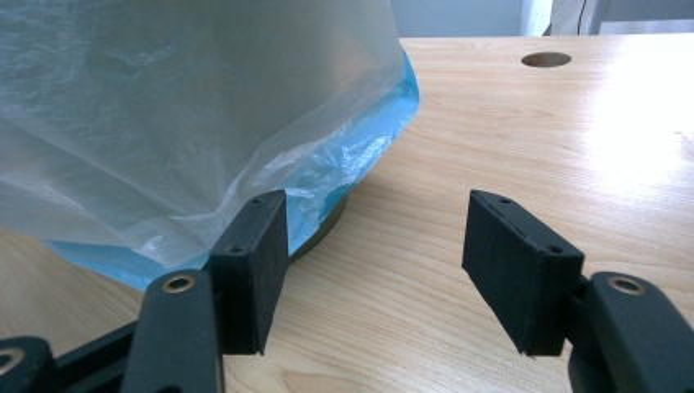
**Find the bag and give the pixel.**
(166, 107)

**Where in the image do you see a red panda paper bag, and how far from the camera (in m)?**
No red panda paper bag in this image.

